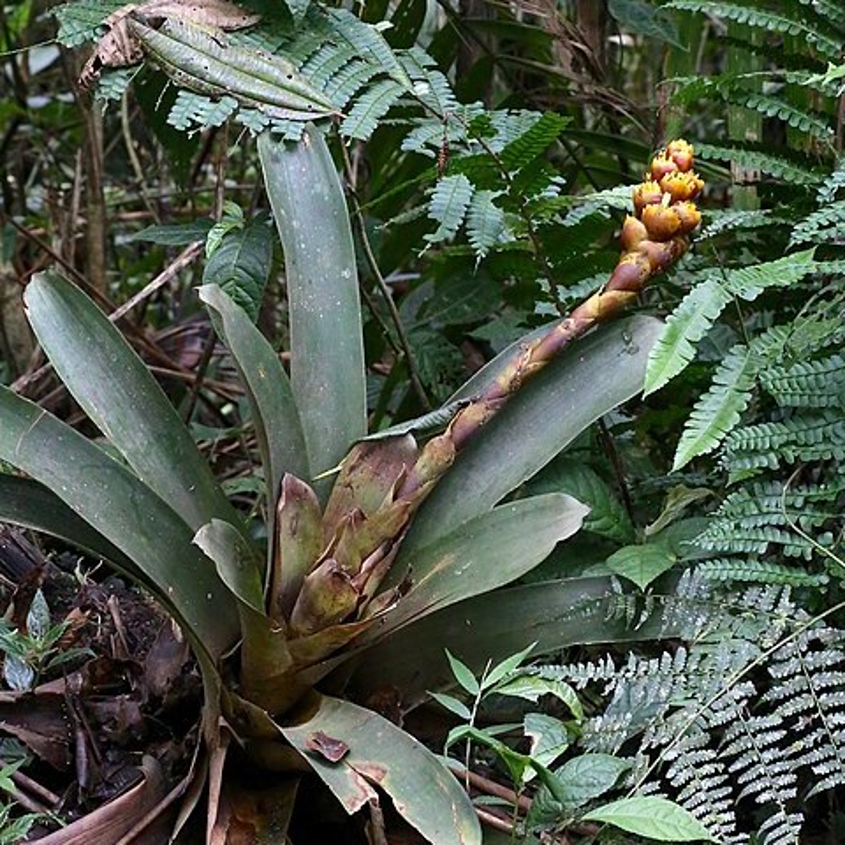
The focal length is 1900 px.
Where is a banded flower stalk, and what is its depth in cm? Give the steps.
Position in the image: (423, 469)
Endpoints: (293, 648), (694, 173)
Size in the image = √((694 − 293)² + (648 − 173)²) = 622 px
True size ≈ 52.8 cm
Depth = focal length × true size ÷ size in the image = 1900 × 52.8 ÷ 622 = 161.3 cm
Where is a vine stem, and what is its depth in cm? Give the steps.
Position in the image: (382, 286)
Endpoints: (340, 145), (425, 409)
Size in the image = √((425 − 340)² + (409 − 145)²) = 277 px
True size ≈ 29.7 cm
Depth = focal length × true size ÷ size in the image = 1900 × 29.7 ÷ 277 = 203.7 cm
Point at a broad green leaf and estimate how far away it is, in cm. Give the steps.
Position in the image: (319, 294)
Endpoints: (305, 132), (323, 495)
Size in the image = √((323 − 305)² + (495 − 132)²) = 363 px
True size ≈ 33.1 cm
Depth = focal length × true size ÷ size in the image = 1900 × 33.1 ÷ 363 = 173.3 cm
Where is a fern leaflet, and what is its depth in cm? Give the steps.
Position in the image: (719, 405)
Endpoints: (676, 470), (750, 351)
Size in the image = √((750 − 676)² + (470 − 351)²) = 140 px
True size ≈ 11.9 cm
Depth = focal length × true size ÷ size in the image = 1900 × 11.9 ÷ 140 = 161.5 cm
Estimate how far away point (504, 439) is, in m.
1.70
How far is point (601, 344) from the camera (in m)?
1.70
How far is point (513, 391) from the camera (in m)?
1.67
